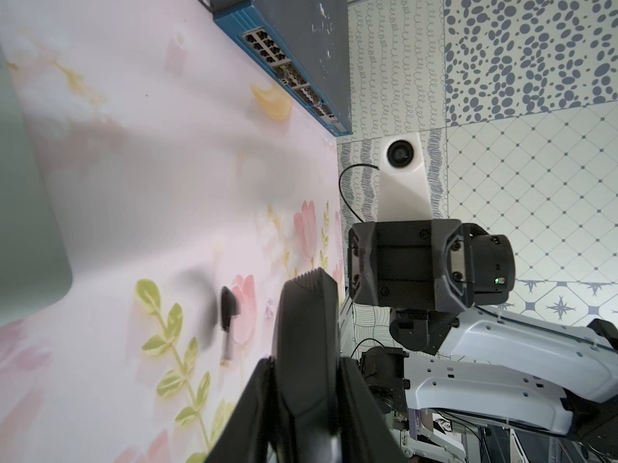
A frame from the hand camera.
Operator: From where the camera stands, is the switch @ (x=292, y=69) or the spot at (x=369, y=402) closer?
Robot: the spot at (x=369, y=402)
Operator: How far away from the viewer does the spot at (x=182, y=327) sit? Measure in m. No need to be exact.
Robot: 0.20 meters
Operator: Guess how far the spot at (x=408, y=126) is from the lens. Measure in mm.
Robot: 677 millimeters
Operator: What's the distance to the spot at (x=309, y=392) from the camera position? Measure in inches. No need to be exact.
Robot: 3 inches
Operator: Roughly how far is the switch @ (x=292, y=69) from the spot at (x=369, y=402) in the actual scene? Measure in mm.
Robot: 353 millimeters
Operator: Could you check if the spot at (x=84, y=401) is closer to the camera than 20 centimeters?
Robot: yes
